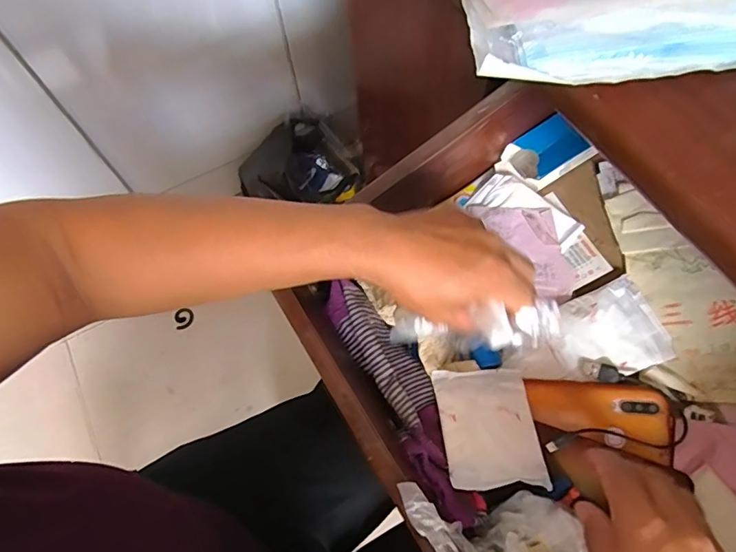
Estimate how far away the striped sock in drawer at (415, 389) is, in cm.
37.7
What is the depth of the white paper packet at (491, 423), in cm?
37.0
